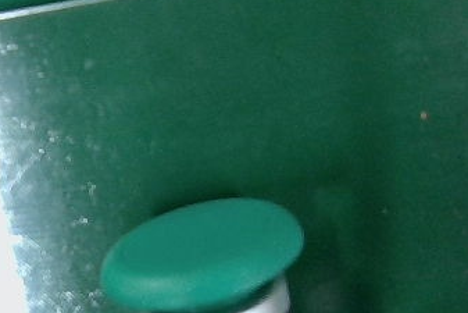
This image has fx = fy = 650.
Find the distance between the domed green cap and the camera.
4.5 inches

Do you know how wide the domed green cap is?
1.5 inches

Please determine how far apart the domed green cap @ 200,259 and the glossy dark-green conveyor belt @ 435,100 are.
2.2 inches

